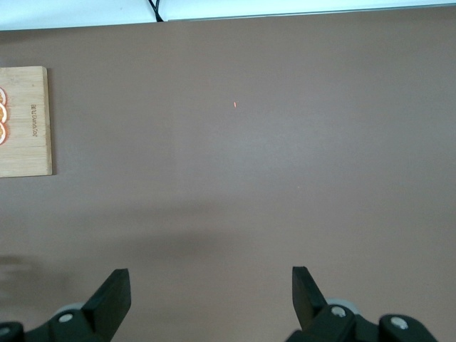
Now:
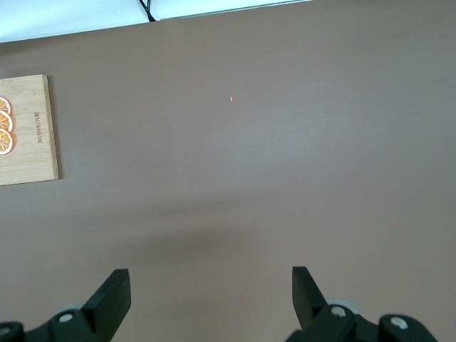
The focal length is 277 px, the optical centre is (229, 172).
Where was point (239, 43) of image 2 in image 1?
[245, 50]
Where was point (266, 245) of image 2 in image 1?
[262, 252]
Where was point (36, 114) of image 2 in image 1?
[33, 106]
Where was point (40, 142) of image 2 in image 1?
[35, 135]
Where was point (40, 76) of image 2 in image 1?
[40, 68]
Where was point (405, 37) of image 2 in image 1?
[405, 56]
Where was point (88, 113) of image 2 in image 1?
[88, 109]
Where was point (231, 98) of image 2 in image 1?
[234, 104]
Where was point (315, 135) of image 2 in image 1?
[316, 145]
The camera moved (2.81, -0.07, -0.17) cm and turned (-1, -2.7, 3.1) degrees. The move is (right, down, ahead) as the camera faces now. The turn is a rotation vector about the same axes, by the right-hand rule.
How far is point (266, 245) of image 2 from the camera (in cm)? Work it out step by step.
In image 1: (262, 252)
Lens distortion: small
Without the rotation = (262, 252) rotated by (1, 2.7, -3.1) degrees = (279, 245)
Shift in x = 279 - 266 = 13 px
Pixels from centre = 279 - 229 = 50 px
Depth = (focal length * move right - pixels from centre * move ahead) / shift = (277 * 2.81 - 50 * (-0.17)) / 13 = (778.37 - (-8.5)) / 13 = 786.87 / 13 = 60.5 cm
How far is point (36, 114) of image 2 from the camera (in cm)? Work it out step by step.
In image 1: (33, 106)
Lens distortion: small
Without the rotation = (33, 106) rotated by (1, 2.7, -3.1) degrees = (48, 113)
Shift in x = 48 - 36 = 12 px
Pixels from centre = 48 - 229 = -181 px
Depth = (focal length * move right - pixels from centre * move ahead) / shift = (277 * 2.81 - (-181) * (-0.17)) / 12 = (778.37 - 30.77) / 12 = 747.6 / 12 = 62.3 cm
